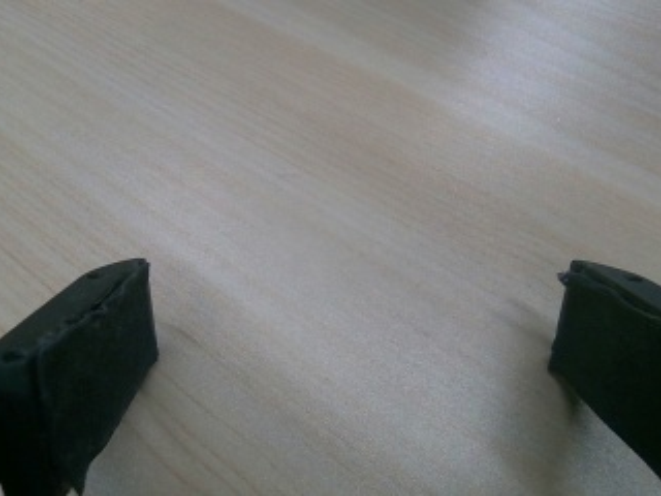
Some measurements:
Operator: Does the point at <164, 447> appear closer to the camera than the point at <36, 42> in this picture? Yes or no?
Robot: yes
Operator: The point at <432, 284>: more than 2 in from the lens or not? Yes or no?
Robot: yes
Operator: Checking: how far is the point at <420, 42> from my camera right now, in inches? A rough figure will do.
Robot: about 6 in
